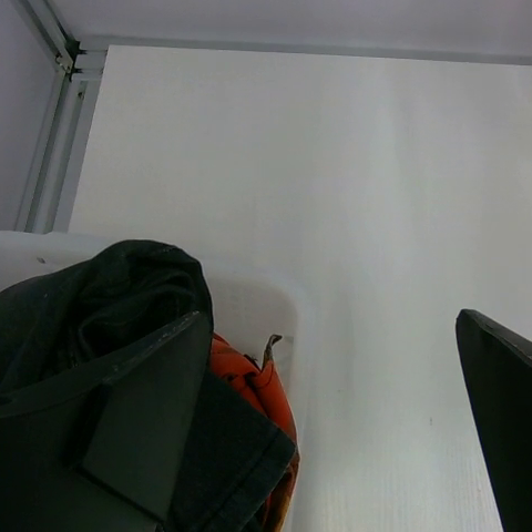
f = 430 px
> Determine the axial distance between the fingertips and the white basket at column 259, row 305. Tell me briefly.
Around 10.4 cm to go.
> To grab the white basket at column 259, row 305, do I steer left or right? Tell me briefly.
Looks like left.
